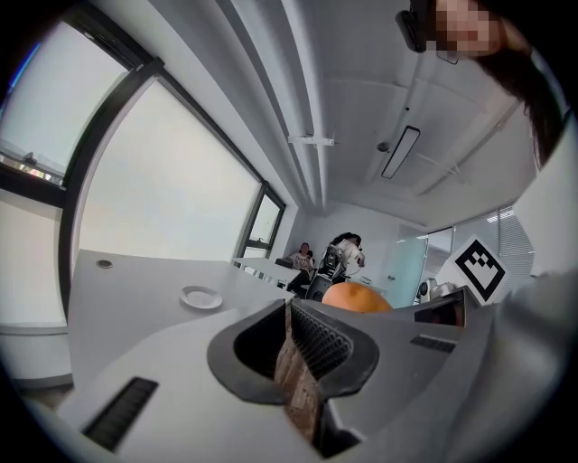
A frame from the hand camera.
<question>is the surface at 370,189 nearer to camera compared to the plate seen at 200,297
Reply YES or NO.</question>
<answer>NO</answer>
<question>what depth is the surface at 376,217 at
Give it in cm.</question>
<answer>283.6 centimetres or so.</answer>
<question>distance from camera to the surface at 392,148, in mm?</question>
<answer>Depth: 1742 millimetres.</answer>
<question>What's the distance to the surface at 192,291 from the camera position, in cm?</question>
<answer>41.1 centimetres.</answer>
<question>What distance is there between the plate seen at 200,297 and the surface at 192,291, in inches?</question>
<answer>1.8 inches</answer>
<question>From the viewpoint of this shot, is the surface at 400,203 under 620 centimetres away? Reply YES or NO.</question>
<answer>YES</answer>
